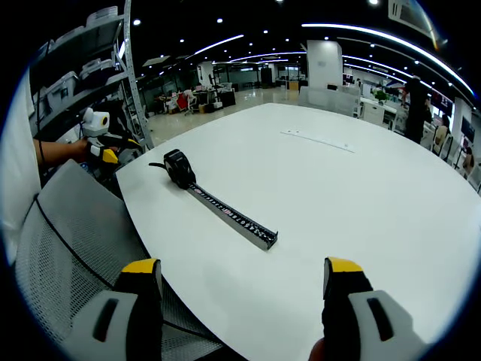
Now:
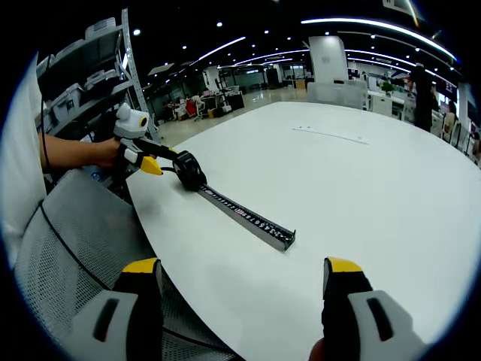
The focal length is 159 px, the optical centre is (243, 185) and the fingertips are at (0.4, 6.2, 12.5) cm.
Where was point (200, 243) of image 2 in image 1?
[189, 240]
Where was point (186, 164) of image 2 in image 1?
[177, 162]
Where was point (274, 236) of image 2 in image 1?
[258, 236]
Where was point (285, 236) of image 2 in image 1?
[268, 236]
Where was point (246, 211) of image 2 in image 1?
[232, 211]
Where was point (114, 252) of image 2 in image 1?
[105, 245]
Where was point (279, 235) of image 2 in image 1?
[262, 235]
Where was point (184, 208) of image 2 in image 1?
[174, 205]
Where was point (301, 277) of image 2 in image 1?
[282, 276]
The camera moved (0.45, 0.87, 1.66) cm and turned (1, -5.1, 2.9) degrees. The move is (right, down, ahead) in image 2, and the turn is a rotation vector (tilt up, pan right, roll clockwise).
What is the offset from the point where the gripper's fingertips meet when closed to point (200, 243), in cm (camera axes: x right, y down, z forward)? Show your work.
In image 1: (189, 240)
Lens distortion: small
Without the rotation = (189, 240) rotated by (-1, 5.1, -2.9) degrees = (207, 244)
Shift in x = 207 - 200 = 7 px, too small to triangulate
Estimated depth ≈ 24.0 cm
Right of the camera ≈ -6.9 cm
Down from the camera ≈ 9.3 cm
From the fingertips = (right, down, depth) - fingertips = (-6.9, 9.3, 24.0) - (0.4, 6.2, 12.5) = (-7.3, 3.1, 11.5) cm
Between the fingers? no
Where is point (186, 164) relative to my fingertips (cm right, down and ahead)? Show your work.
In image 1: (177, 162)
Lens distortion: small
Without the rotation = (177, 162) rotated by (-1, 5.1, -2.9) degrees = (192, 168)
Shift in x = 192 - 186 = 6 px, too small to triangulate
Estimated depth ≈ 33.3 cm
Right of the camera ≈ -12.6 cm
Down from the camera ≈ -4.7 cm
From the fingertips = (right, down, depth) - fingertips = (-12.6, -4.7, 33.3) - (0.4, 6.2, 12.5) = (-13.0, -10.9, 20.8) cm
Between the fingers? no
